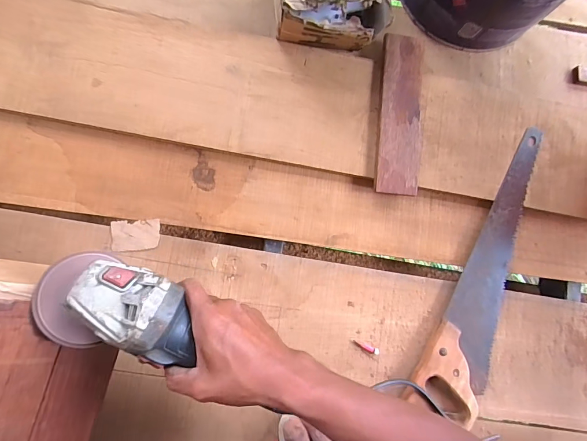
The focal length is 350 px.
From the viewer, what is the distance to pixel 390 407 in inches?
12.65

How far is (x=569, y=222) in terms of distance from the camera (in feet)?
1.84

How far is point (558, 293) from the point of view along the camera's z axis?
23.09 inches

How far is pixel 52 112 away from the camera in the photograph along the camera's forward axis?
493mm

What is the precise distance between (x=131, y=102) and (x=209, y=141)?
0.410 feet

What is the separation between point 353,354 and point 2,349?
413mm

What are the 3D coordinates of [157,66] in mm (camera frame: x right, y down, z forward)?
(-200, -225, 507)

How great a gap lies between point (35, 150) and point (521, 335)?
30.66 inches

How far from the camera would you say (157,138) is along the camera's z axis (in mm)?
513

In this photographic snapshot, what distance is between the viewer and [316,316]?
518mm

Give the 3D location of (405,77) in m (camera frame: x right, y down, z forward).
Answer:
(0.170, -0.219, 0.533)

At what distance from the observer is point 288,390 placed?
30.6cm

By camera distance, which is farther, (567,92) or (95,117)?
(567,92)

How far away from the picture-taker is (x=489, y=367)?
0.53 meters

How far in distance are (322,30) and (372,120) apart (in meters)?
0.15

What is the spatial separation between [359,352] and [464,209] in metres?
0.28

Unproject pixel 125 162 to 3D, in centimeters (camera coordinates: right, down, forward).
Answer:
(-24.6, -8.5, 50.8)

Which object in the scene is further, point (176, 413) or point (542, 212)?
point (542, 212)

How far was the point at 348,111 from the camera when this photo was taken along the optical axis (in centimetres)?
53.8

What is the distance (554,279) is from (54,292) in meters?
0.71

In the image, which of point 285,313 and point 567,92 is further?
point 567,92
